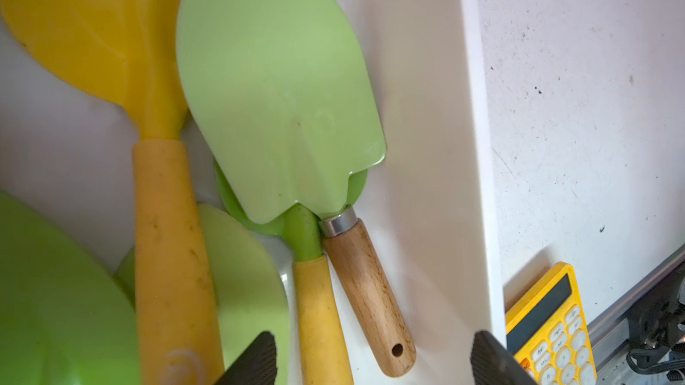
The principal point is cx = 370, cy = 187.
Relative to the point where the closed fingertips meet, find the position of the wood-handled green shovel along the camera axes x right, y up, z backward. Give the answer in inches. Answer: -1.5, 3.5, -0.8
Where does the yellow handle lie, in inches, relative to the point between the gripper's closed fingertips? Use camera axes x right, y up, z backward. Answer: -2.6, 1.3, 0.0
